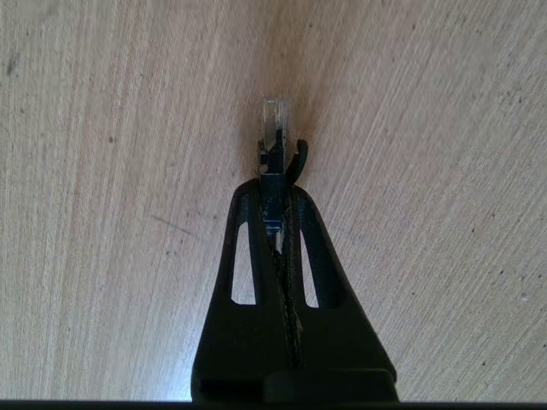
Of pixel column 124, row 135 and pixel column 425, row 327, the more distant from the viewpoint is pixel column 425, row 327.
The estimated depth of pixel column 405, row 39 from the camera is 11 centimeters.
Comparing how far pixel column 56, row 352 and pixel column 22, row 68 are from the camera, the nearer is pixel column 22, row 68.
